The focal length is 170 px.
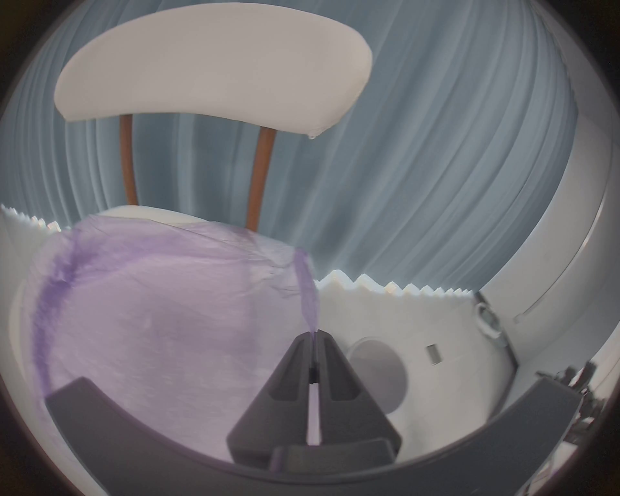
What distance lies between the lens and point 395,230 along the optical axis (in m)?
0.65

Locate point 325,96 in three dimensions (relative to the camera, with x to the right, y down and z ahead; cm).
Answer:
(1.4, -13.8, 11.8)

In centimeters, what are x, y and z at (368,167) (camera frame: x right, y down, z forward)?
(18.7, -26.2, 48.9)

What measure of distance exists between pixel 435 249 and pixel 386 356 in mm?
659

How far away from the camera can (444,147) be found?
0.43 m

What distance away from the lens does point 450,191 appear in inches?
22.25

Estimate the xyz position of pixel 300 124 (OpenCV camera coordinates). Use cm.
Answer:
(-1.0, -13.2, 15.1)

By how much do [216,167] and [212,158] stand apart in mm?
28

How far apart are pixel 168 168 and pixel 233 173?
7.33 inches

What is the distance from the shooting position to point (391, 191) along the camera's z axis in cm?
60.1

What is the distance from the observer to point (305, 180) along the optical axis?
1.519 ft

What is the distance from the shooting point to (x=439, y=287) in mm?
1119

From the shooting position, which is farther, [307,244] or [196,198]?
[307,244]

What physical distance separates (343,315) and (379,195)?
541mm

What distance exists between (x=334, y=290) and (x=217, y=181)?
2.276ft

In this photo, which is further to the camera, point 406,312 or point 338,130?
point 406,312

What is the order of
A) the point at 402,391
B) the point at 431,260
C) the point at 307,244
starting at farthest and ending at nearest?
1. the point at 431,260
2. the point at 307,244
3. the point at 402,391

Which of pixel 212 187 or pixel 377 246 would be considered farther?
pixel 377 246

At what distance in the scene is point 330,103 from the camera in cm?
12.4

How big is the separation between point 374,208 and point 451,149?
1.246ft

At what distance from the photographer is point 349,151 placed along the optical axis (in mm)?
435

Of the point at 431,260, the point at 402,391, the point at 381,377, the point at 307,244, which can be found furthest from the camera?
the point at 431,260

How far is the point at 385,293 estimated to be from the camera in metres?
0.95
